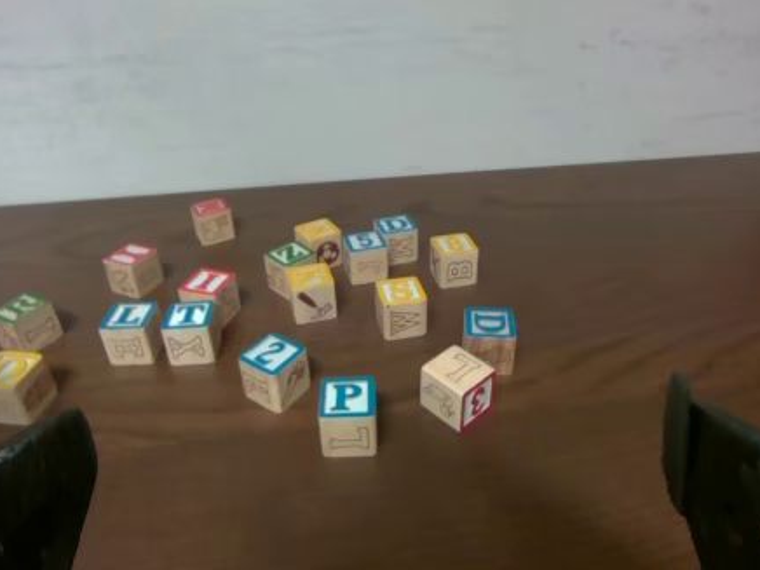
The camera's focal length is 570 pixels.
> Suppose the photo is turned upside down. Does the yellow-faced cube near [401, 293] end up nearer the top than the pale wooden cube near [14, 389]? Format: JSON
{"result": "no"}
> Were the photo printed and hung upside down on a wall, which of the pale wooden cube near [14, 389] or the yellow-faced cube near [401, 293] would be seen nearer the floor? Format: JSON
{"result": "the yellow-faced cube"}
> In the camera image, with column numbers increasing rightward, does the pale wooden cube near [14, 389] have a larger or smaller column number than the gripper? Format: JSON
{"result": "smaller"}
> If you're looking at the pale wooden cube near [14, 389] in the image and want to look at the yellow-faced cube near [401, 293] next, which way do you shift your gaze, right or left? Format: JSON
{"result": "right"}
